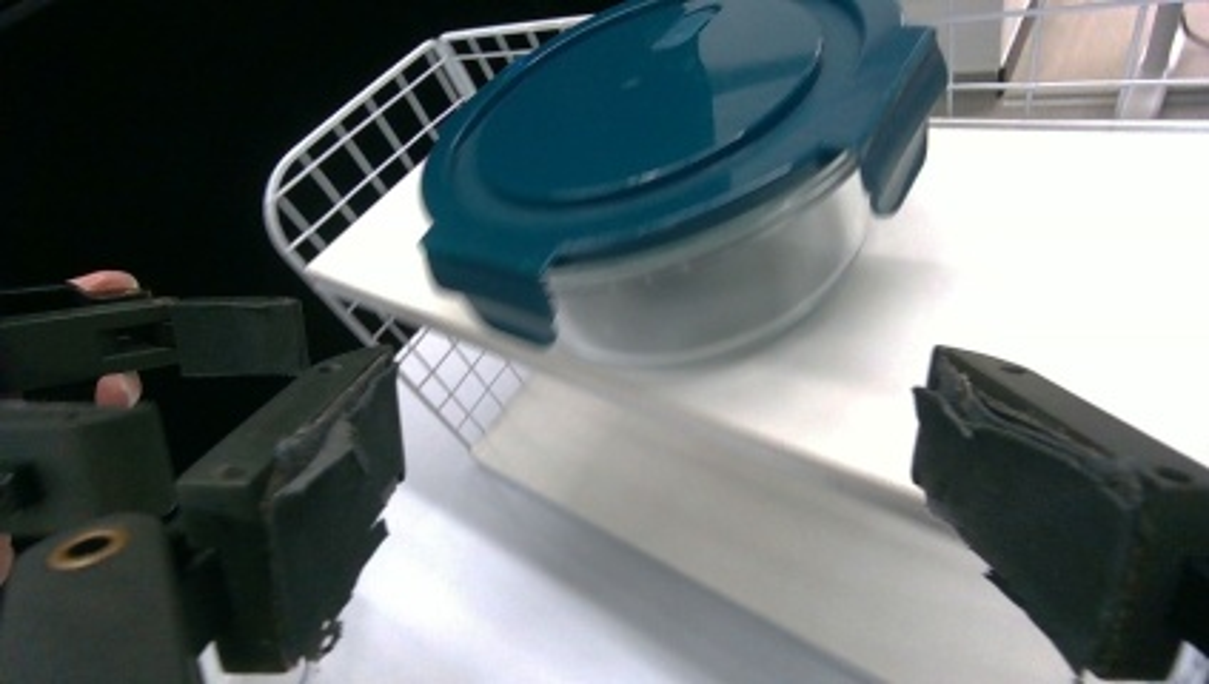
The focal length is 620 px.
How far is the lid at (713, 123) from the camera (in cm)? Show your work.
True span ≈ 14.3 cm
Edge pixels: (429, 231), (933, 40)
Apparent span = sqrt((933 - 429)^2 + (231 - 40)^2) = 539 px
Distance = focal length * true span / apparent span = 620 * 14.3 / 539 = 16.4 cm
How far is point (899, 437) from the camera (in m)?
0.156
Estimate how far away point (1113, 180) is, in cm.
19.4
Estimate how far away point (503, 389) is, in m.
0.516
